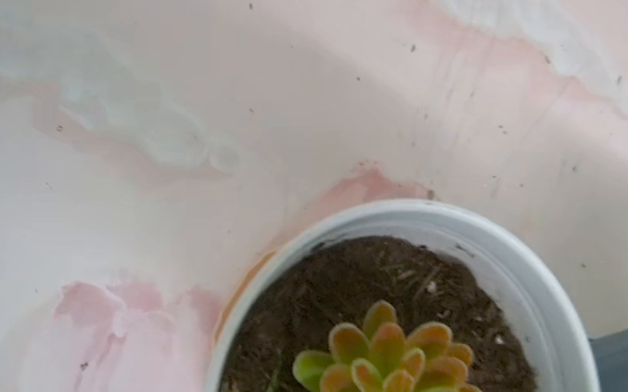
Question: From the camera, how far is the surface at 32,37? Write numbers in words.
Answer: twenty-nine centimetres

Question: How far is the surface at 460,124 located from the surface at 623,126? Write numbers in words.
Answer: twelve centimetres

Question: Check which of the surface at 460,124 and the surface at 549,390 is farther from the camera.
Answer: the surface at 460,124

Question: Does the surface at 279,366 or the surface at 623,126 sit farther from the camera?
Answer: the surface at 623,126

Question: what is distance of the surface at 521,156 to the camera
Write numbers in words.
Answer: thirty-three centimetres

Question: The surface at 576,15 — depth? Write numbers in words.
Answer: thirty-seven centimetres

